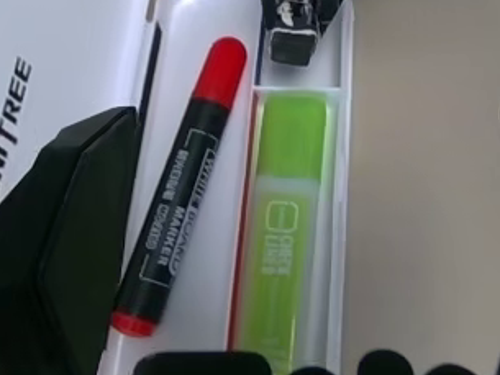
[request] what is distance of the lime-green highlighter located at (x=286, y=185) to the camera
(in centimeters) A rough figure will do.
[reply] 25 centimeters, roughly.
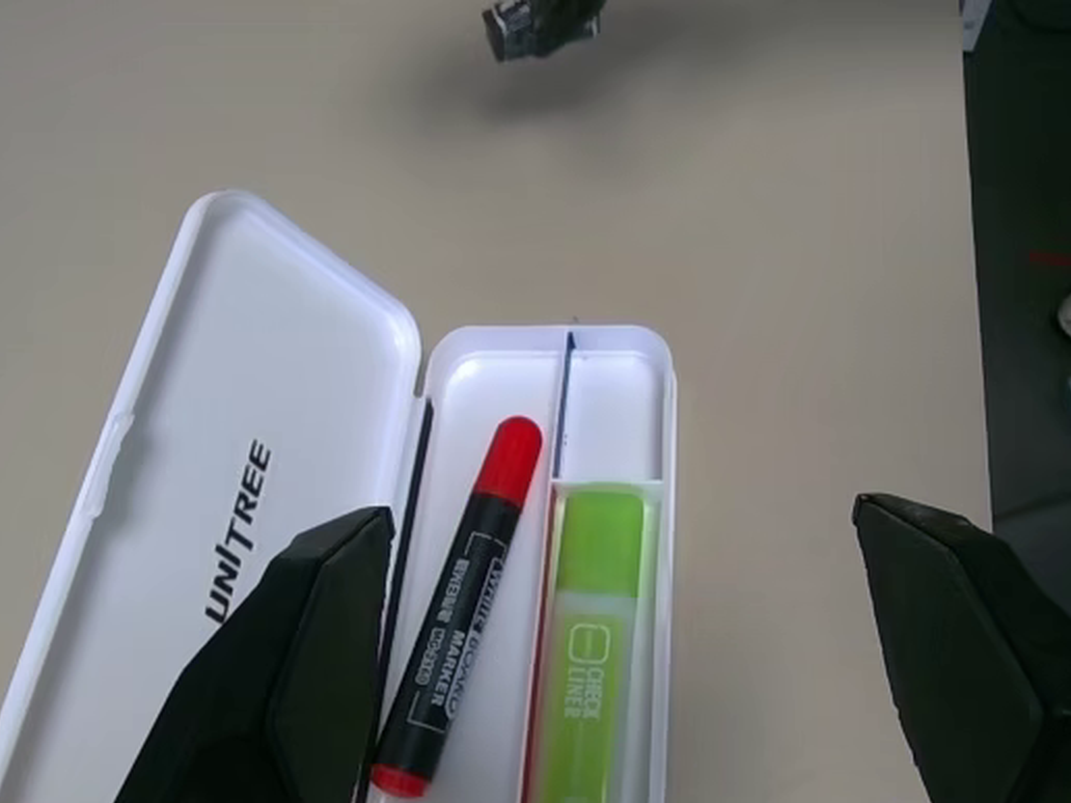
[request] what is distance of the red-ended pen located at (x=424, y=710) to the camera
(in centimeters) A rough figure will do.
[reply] 23 centimeters, roughly.
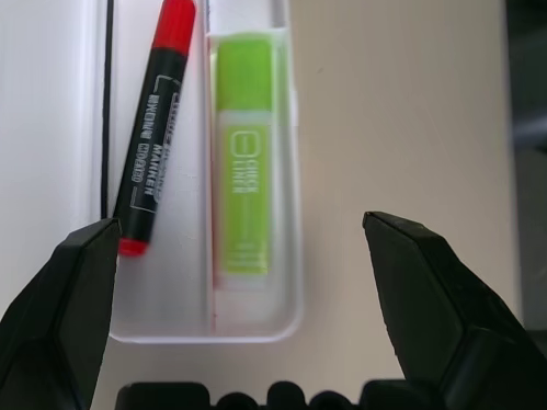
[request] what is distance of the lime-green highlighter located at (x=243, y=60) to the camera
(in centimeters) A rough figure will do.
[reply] 20 centimeters, roughly.
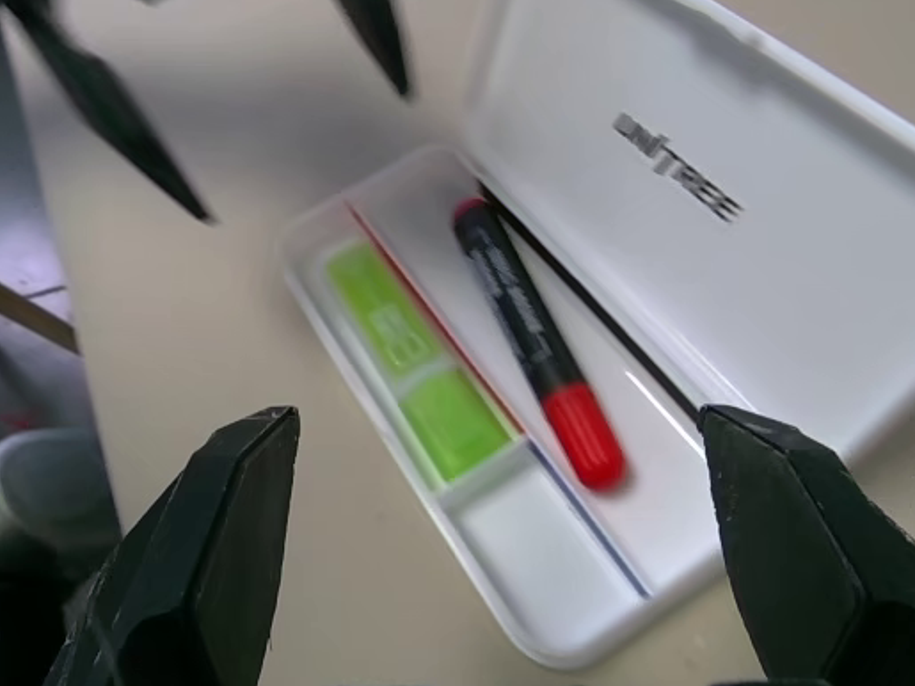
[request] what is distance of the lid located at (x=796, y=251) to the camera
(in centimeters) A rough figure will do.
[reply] 19 centimeters, roughly.
